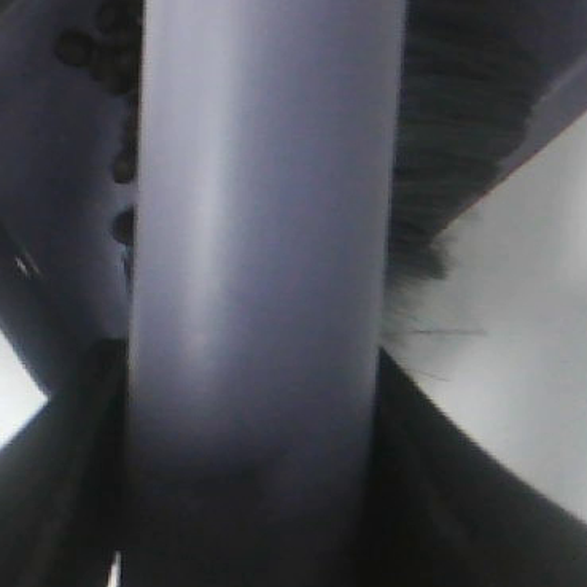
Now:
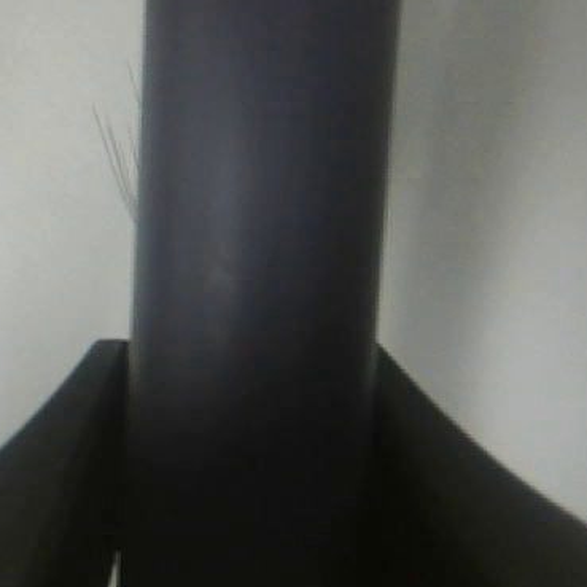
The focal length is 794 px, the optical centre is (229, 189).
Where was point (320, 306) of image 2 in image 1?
moved
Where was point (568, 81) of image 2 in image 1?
out of view
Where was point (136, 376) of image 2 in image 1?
on the gripper
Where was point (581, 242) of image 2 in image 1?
out of view
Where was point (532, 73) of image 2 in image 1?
out of view
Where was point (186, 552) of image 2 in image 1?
moved
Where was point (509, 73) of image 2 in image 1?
out of view
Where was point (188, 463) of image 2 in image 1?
moved
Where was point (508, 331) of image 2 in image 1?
out of view
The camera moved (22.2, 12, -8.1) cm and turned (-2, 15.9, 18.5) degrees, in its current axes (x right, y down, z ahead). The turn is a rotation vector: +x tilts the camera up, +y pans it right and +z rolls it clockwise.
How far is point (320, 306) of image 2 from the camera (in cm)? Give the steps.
Same point in image 1: it moved, so can't triangulate
Depth ~ 8.8 cm
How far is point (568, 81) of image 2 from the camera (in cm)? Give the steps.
Same point in image 1: out of view, so can't triangulate
Depth ~ 26.8 cm
